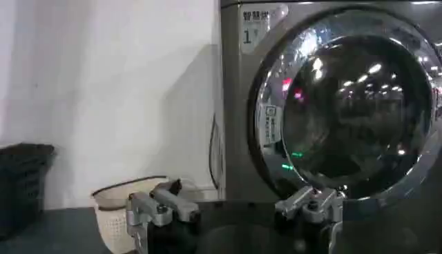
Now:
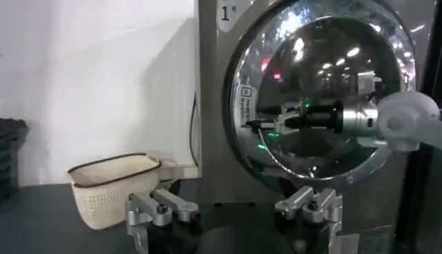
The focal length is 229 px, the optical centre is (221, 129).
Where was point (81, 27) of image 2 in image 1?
[108, 57]
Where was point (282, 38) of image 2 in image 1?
[304, 58]
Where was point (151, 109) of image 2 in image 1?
[171, 132]
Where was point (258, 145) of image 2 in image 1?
[282, 165]
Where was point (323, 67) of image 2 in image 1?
[344, 85]
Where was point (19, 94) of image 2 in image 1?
[50, 121]
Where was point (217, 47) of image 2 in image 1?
[240, 69]
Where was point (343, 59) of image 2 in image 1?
[365, 76]
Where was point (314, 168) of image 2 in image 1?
[345, 187]
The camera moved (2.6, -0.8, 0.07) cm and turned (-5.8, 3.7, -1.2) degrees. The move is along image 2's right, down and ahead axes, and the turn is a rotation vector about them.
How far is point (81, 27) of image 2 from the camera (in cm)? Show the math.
In image 1: (108, 57)
Lens distortion: small
Corrected for the turn = (108, 57) rotated by (5.8, -3.7, 1.2) degrees = (86, 25)
Parallax in x = 86 - 81 = 5 px, too small to triangulate
Depth by eye: about 115.5 cm
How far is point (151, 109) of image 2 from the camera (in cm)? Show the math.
In image 1: (171, 132)
Lens distortion: small
Corrected for the turn = (171, 132) rotated by (5.8, -3.7, 1.2) degrees = (155, 107)
Parallax in x = 155 - 151 = 4 px, too small to triangulate
Depth by eye: about 127.9 cm
